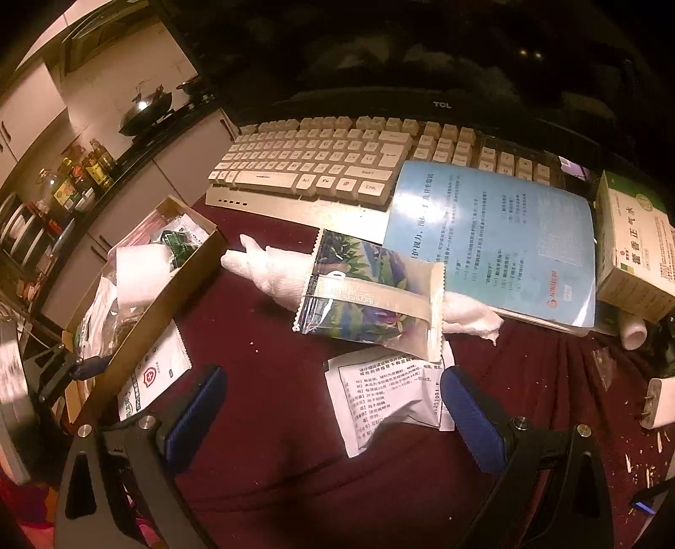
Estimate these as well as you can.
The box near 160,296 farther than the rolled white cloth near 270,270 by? By about 1.8 inches.
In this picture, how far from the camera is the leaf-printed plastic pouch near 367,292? Close to 5.8 inches.
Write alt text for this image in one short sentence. A gripper reaches over a cluttered desk with a keyboard, a blue booklet and printed packets.
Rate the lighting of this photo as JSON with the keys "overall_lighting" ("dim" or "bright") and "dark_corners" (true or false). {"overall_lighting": "dim", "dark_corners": true}
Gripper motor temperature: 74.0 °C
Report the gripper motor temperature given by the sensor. 74.0 °C
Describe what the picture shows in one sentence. Two gripper jaws with blue pads hover over a dark red cloth holding a colourful packet on a rolled white cloth, a text-covered white packet, a keyboard, a blue booklet and boxes, with a kitchen counter behind at the left.
